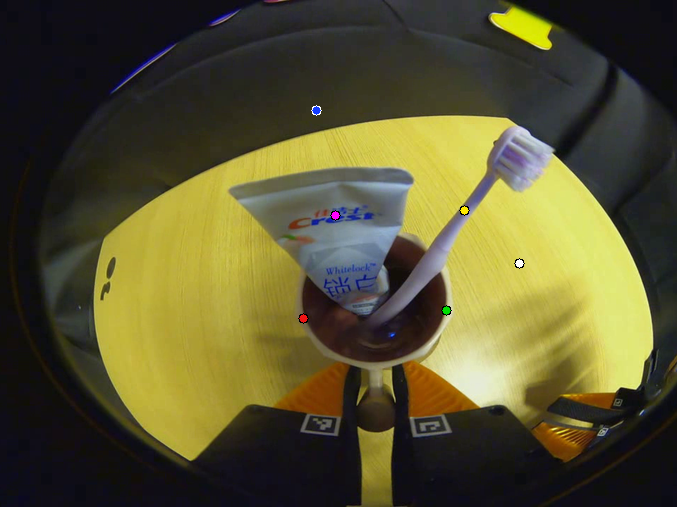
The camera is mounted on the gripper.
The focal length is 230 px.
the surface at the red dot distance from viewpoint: 0.10 metres
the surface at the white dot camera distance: 0.18 metres
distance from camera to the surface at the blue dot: 0.29 metres
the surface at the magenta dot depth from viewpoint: 0.06 metres
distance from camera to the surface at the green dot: 0.09 metres
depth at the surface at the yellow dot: 0.08 metres
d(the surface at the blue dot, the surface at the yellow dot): 0.32 metres
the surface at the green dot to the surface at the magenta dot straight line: 0.07 metres
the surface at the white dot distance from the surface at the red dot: 0.22 metres
